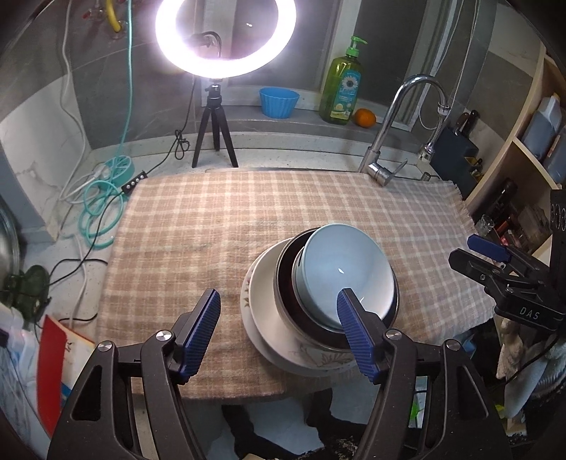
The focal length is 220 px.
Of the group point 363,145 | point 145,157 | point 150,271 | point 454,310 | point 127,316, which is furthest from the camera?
point 363,145

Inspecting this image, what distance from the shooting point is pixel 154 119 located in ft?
1.462

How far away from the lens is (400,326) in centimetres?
29.4

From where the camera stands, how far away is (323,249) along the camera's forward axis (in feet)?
0.677

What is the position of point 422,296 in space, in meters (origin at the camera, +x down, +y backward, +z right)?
(0.115, -0.331, 0.269)

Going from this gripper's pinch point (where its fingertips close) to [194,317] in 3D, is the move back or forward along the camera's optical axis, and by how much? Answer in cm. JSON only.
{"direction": "back", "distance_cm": 4.3}

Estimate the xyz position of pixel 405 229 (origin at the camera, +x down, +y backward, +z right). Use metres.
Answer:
(-0.012, -0.423, 0.279)

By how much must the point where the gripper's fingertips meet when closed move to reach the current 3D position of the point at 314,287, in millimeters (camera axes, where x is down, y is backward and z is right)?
(9, -47, 30)

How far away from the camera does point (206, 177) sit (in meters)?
0.432

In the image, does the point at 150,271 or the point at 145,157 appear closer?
the point at 150,271

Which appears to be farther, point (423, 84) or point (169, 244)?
point (423, 84)

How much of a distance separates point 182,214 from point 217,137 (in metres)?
0.256

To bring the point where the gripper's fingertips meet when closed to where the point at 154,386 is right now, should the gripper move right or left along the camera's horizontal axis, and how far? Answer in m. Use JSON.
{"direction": "left", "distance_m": 0.038}

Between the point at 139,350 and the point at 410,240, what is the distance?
0.485 m

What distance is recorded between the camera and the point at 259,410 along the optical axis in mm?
795

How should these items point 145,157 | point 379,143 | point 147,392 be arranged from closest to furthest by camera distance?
point 147,392, point 379,143, point 145,157

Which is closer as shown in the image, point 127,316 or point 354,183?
point 127,316

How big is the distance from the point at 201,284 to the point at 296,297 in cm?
17.3

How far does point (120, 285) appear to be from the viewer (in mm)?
265

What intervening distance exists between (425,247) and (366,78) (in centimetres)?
60.5

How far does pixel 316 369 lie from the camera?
0.671ft

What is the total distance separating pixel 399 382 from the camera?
0.049 m

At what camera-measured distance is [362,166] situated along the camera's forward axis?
1.693ft

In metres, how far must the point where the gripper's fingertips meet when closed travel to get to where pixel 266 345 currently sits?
0.133

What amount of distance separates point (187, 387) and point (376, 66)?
96.7cm

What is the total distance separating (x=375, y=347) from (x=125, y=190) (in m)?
0.513

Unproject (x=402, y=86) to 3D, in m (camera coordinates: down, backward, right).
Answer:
(-0.318, -0.330, 0.264)
